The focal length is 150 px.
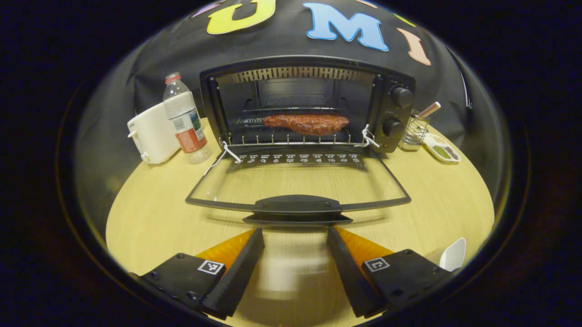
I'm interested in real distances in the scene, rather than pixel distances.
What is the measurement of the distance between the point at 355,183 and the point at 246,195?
0.570ft

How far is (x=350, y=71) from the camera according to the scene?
15.8cm

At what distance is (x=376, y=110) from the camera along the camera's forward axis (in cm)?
19.4

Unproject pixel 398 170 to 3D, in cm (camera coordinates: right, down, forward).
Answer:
(21.3, 0.8, 23.0)

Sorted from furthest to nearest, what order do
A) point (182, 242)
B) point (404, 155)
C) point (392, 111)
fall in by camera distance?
point (404, 155) > point (392, 111) > point (182, 242)

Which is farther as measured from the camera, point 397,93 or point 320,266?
point 397,93

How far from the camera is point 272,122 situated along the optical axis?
0.721ft

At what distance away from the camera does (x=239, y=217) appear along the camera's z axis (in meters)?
0.182

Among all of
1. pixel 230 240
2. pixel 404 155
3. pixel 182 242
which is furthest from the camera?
pixel 404 155

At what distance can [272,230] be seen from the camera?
165mm

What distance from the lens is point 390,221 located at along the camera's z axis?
0.508 ft

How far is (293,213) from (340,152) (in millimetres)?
162

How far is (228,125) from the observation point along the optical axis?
0.247 metres

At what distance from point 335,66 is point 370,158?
20.1 centimetres

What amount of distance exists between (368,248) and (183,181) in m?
0.329

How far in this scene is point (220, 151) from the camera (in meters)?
0.320

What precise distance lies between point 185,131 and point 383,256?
0.356 meters

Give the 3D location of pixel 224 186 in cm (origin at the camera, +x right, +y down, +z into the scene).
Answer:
(-11.1, 3.6, 22.5)

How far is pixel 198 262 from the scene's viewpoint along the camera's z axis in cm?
6.0

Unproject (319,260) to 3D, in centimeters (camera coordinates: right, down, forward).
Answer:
(3.1, 11.8, 12.8)

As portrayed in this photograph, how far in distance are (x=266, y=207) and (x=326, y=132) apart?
0.152 meters

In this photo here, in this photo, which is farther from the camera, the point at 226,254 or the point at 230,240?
the point at 230,240

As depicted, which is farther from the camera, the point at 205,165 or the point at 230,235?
the point at 205,165
